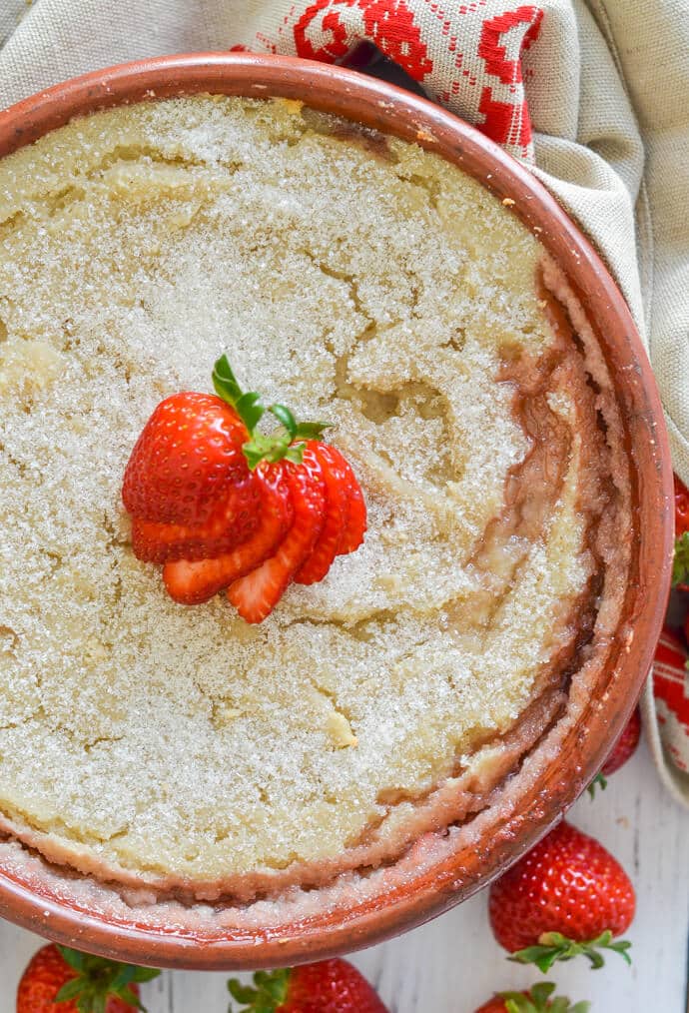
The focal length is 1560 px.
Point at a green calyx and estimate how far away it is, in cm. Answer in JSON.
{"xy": [570, 950], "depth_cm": 44.3}
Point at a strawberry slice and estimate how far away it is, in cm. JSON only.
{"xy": [292, 547], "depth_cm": 37.9}
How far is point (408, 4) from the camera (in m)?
0.41
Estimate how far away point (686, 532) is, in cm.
44.0
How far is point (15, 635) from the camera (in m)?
0.40
